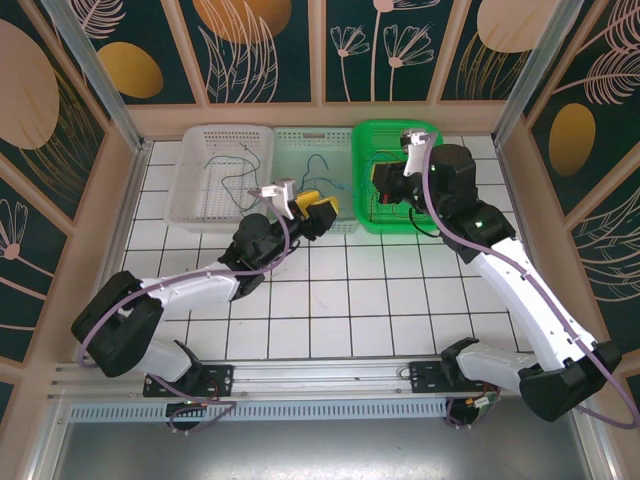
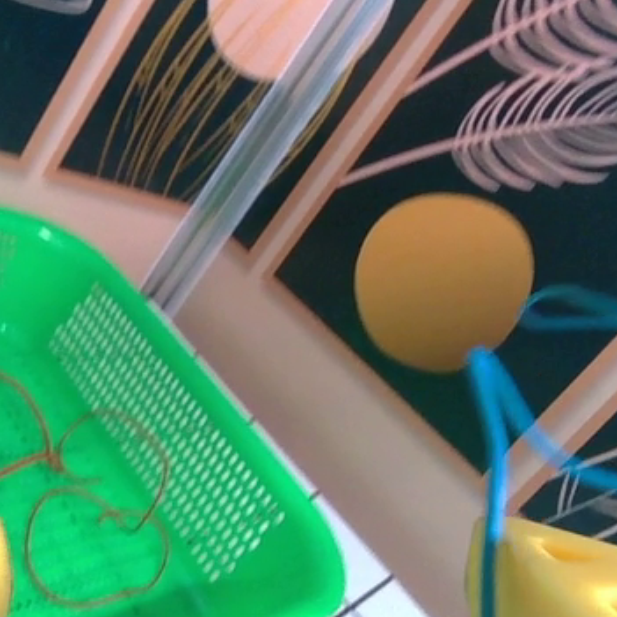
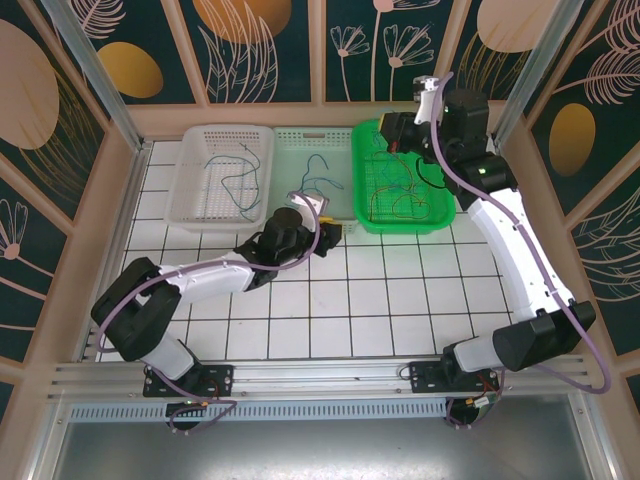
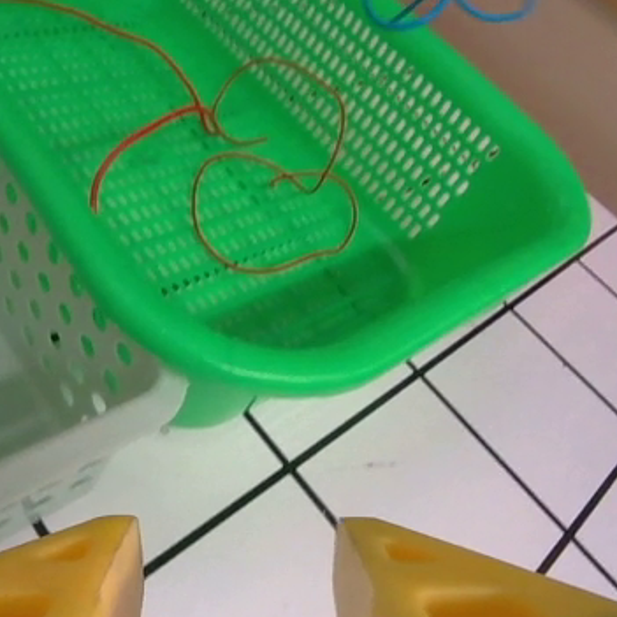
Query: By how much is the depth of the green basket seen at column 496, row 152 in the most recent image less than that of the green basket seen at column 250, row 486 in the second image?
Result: 4.3 inches
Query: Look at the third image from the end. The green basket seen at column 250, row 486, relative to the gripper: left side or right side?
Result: Right
